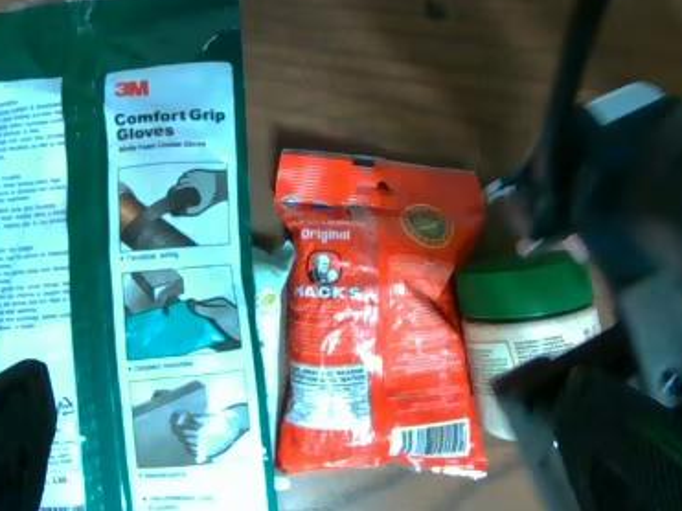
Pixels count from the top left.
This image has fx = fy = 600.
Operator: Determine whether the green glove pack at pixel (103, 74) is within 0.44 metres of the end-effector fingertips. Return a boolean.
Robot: True
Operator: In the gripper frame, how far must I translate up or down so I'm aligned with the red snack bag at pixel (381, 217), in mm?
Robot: Down by 75 millimetres
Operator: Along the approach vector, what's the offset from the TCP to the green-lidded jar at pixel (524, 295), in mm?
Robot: 159 millimetres
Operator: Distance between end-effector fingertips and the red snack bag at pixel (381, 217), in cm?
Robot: 21.1 centimetres
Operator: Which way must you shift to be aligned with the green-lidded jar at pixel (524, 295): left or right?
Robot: Right
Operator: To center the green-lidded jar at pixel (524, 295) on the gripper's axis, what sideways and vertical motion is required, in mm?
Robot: Right by 105 millimetres; down by 98 millimetres
